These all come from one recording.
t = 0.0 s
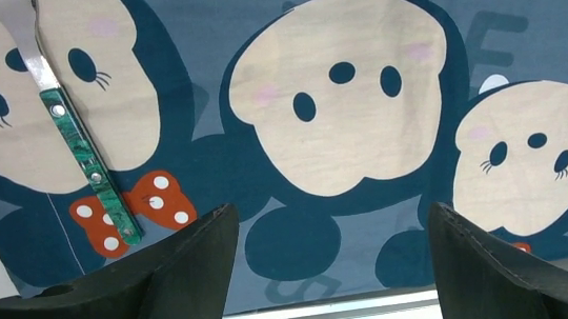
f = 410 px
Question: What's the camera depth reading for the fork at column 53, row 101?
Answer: About 23.3 cm

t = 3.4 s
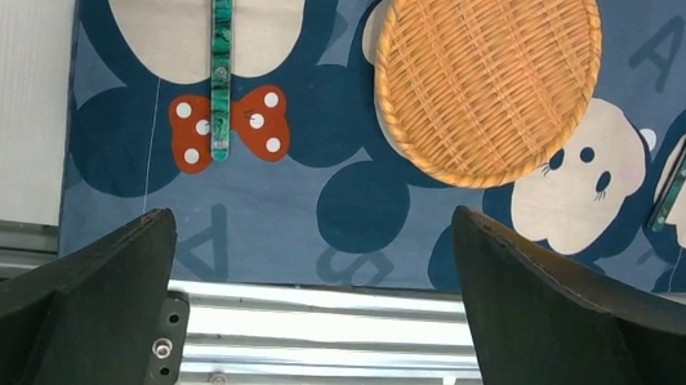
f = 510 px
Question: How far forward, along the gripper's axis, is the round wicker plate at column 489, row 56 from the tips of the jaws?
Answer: About 20.8 cm

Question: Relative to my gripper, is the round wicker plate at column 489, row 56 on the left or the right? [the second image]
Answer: Right

